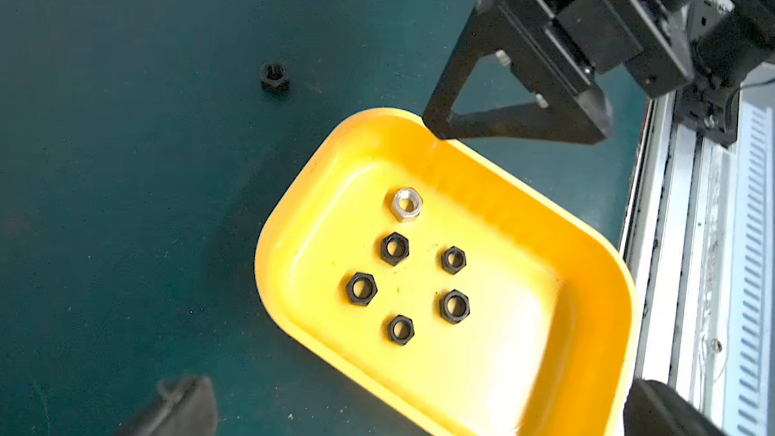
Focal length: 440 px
Q1. Left or right: which way must the jaws travel to line up with the paired black nut at (454,303)?
A: left
B: right
A1. B: right

Q2. How far in the gripper's pointing direction does the paired black nut at (454,303) lie beyond the fingertips?
A: 3.5 cm
B: 10.8 cm
C: 6.2 cm
D: 18.9 cm
A2. D: 18.9 cm

